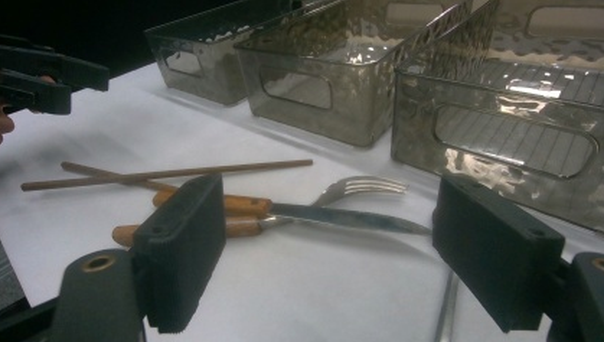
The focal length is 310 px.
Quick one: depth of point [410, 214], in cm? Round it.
22cm.
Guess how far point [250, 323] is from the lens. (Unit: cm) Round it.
17cm.
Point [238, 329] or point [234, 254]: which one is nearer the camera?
Point [238, 329].
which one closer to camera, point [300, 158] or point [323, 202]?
Point [323, 202].
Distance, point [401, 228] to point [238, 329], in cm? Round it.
11cm.
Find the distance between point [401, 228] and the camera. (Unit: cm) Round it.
19cm.
